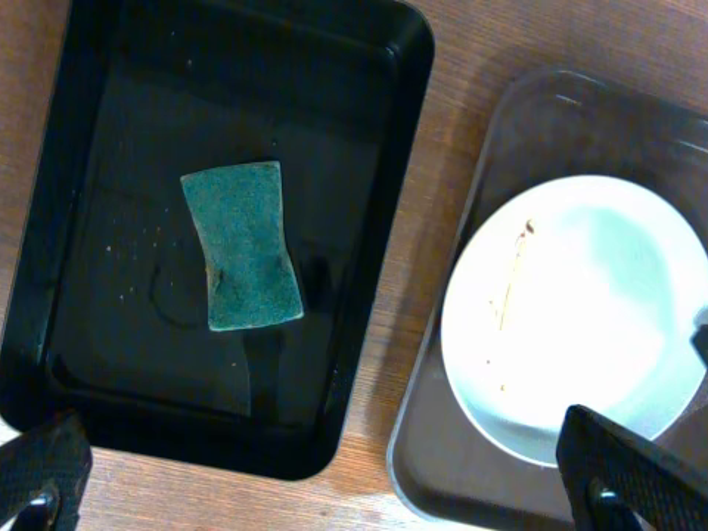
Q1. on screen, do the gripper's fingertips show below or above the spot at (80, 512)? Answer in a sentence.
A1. In the photo, the gripper's fingertips are above the spot at (80, 512).

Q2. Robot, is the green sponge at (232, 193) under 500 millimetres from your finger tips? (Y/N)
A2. Y

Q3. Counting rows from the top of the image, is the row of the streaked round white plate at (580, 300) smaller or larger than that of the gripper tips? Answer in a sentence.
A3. The row number is smaller for the streaked round white plate at (580, 300).

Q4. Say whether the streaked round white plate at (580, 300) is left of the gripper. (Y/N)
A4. N

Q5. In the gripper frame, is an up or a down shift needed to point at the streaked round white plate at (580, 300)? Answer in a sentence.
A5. Move down.

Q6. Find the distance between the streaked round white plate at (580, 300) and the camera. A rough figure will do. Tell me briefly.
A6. Roughly 321 millimetres.

